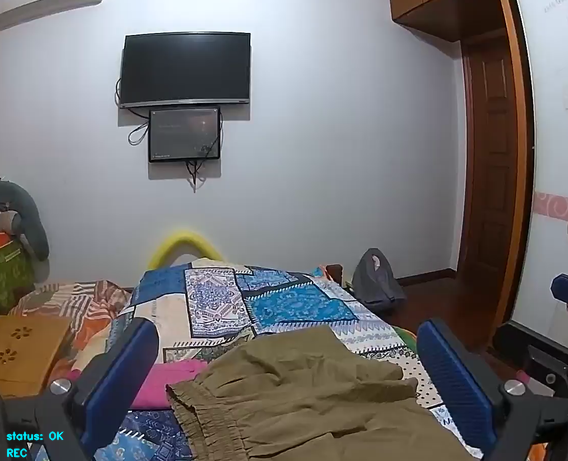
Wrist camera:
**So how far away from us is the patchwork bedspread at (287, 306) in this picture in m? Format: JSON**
{"result_m": 0.84}

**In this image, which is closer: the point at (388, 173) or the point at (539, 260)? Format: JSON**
{"result": "point at (539, 260)"}

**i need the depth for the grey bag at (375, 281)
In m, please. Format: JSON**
{"result_m": 1.88}

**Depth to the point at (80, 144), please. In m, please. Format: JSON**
{"result_m": 1.45}

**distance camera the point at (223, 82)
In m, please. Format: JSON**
{"result_m": 1.57}

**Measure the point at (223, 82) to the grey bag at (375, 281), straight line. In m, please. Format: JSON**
{"result_m": 1.48}

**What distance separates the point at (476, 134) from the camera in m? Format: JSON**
{"result_m": 2.05}

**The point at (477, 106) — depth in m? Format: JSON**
{"result_m": 1.98}

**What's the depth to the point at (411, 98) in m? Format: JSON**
{"result_m": 2.01}

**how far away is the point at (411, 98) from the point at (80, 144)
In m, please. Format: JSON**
{"result_m": 2.21}

